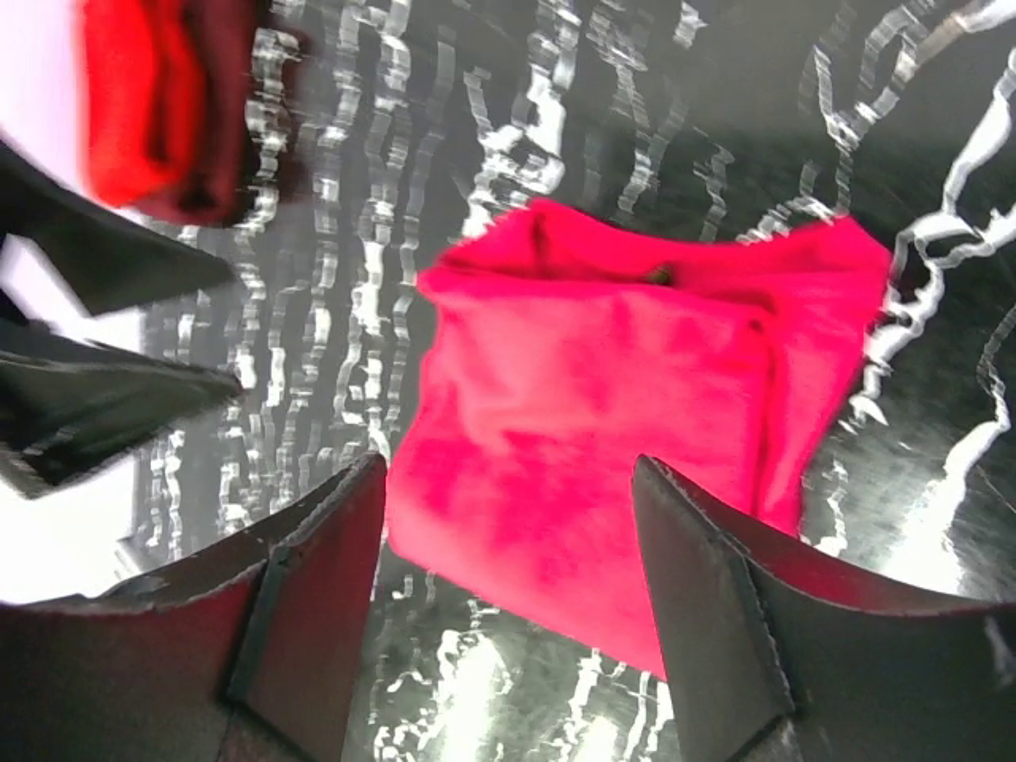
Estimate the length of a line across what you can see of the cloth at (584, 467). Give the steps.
Real span ≈ 18.8 cm
Edges: (528, 616), (670, 242)
Apparent span = √((670 - 528)² + (616 - 242)²) = 400 px
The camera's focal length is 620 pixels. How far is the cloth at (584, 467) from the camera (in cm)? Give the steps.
Distance from the camera = focal length × real span / apparent span = 620 × 18.8 / 400 = 29.1 cm
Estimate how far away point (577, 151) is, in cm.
32.0
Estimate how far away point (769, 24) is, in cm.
25.6
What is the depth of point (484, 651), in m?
0.394
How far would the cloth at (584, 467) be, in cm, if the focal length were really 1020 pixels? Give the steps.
Distance from the camera = focal length × real span / apparent span = 1020 × 18.8 / 400 = 47.9 cm
